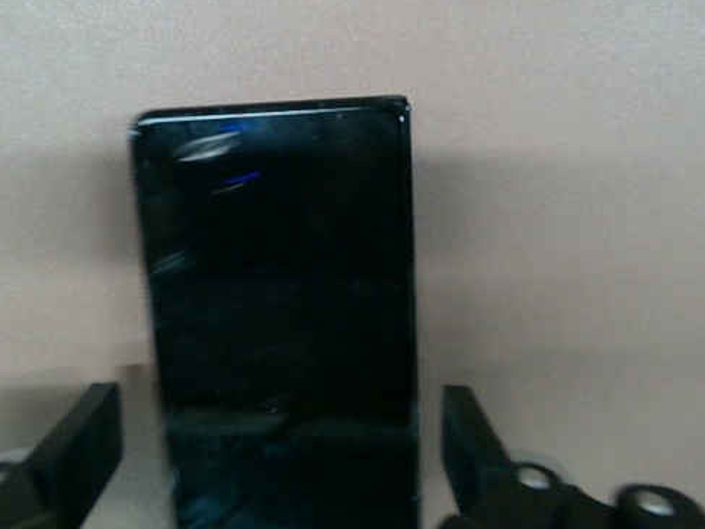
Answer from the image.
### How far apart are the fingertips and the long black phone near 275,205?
Roughly 6.7 centimeters.

